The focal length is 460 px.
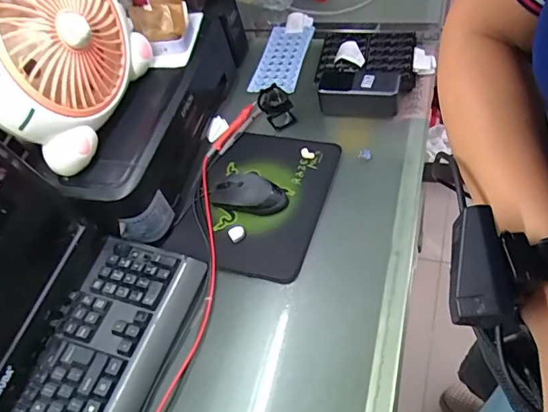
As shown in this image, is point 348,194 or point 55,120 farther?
point 348,194

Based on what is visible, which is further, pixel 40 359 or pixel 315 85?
pixel 315 85

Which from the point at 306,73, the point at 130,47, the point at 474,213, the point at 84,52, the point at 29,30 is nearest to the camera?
the point at 474,213

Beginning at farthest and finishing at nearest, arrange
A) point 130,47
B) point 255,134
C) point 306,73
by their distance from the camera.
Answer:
point 306,73
point 255,134
point 130,47

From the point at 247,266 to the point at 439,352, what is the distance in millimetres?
856

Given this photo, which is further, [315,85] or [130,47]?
[315,85]

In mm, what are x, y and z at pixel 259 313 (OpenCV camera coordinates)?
(-18, 136, 586)

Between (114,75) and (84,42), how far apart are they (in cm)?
8.0

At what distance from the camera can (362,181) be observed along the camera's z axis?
2.221 feet

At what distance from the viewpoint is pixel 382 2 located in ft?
3.226

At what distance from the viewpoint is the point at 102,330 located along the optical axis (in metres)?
0.575

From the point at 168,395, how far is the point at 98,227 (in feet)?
0.781

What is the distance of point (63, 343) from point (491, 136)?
0.523 meters

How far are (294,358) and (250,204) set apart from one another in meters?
0.232

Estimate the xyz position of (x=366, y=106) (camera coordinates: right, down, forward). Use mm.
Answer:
(149, -160, 731)

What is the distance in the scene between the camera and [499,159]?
0.300m

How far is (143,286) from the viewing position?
60.1 cm

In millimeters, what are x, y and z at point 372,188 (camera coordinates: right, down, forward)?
(145, -25, 667)

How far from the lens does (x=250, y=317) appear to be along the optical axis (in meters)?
0.585

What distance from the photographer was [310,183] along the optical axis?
690 millimetres

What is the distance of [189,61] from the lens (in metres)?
0.717

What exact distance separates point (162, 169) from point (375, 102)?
34.2 cm

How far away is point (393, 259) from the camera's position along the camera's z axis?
23.17 inches
